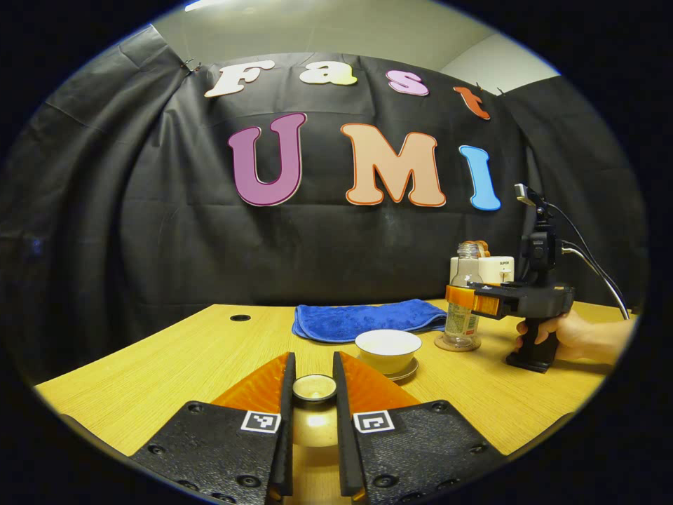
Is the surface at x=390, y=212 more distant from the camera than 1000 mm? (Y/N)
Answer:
N
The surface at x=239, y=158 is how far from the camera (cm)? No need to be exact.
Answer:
60 cm
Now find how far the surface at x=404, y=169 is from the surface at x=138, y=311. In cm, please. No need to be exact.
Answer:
95 cm
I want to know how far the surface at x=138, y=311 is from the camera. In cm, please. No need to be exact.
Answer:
45 cm
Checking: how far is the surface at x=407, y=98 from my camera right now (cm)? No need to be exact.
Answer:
66 cm
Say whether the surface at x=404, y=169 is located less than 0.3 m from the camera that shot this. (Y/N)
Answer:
N
